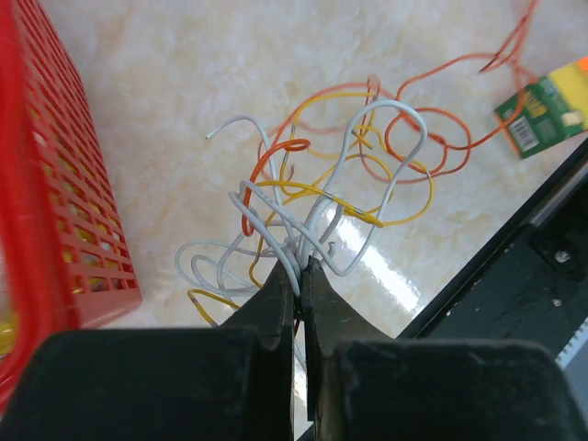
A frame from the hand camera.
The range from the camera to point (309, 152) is 39.5 centimetres.
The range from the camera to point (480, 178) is 41.7 centimetres.
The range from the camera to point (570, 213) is 41.2 centimetres.
